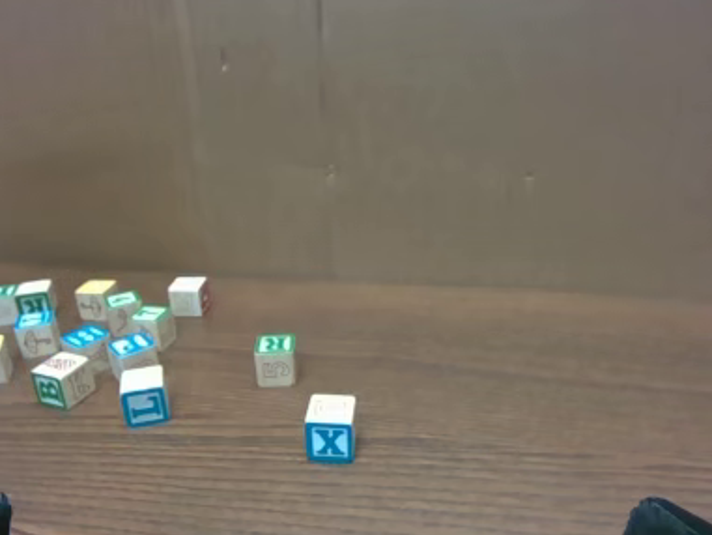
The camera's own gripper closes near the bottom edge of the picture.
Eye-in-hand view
Query: Would the hand remain short of the soccer-ball block @ x=329, y=427 following a 60 centimetres forward move along its axis?
(1) Yes
(2) No
Result: 2
